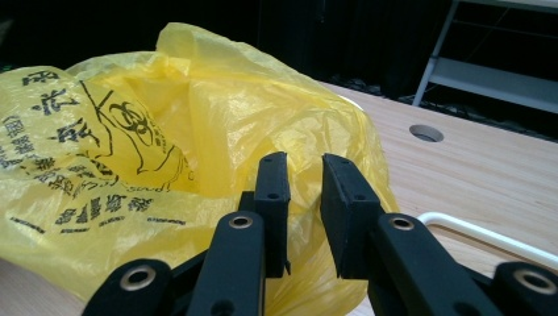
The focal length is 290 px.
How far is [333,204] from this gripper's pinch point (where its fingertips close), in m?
0.029

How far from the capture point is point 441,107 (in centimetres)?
189.8

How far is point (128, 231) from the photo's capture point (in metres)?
0.096

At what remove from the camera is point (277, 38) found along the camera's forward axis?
1493 millimetres

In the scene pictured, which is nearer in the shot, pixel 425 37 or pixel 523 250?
pixel 523 250

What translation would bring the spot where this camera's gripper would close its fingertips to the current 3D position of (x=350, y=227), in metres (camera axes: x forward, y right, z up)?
(-0.037, 0.010, -0.012)

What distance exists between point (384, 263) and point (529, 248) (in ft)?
0.942

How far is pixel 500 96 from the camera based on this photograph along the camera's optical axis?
152.3 cm

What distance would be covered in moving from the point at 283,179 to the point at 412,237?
1.47 inches

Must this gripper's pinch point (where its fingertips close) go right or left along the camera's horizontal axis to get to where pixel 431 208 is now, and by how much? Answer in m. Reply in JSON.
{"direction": "right", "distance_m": 0.155}

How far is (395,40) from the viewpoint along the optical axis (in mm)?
1818

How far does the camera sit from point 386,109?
484mm

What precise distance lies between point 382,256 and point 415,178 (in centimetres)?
31.2

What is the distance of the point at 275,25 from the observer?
145.3 cm

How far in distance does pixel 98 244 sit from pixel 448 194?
344 mm

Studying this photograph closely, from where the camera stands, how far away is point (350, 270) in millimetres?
78

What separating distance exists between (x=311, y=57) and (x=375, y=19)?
2.132 ft

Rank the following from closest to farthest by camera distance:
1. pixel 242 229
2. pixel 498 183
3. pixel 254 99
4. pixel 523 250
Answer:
pixel 242 229
pixel 254 99
pixel 523 250
pixel 498 183

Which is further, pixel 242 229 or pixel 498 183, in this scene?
pixel 498 183

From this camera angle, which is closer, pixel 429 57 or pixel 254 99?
pixel 254 99

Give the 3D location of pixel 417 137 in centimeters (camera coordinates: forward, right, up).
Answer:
(42.1, 20.6, 3.0)

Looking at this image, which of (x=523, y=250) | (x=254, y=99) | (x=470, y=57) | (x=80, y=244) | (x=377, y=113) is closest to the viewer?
(x=80, y=244)

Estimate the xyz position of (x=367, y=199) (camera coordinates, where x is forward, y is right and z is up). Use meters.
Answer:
(0.075, 0.023, -0.011)

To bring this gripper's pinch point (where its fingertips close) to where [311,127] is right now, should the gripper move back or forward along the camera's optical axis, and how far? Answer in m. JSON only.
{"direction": "forward", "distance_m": 0.035}

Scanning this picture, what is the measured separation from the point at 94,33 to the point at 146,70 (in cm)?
125.1

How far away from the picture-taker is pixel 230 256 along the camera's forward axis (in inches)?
2.29

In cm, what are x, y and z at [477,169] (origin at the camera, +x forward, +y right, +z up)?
(36.6, 25.6, -1.5)
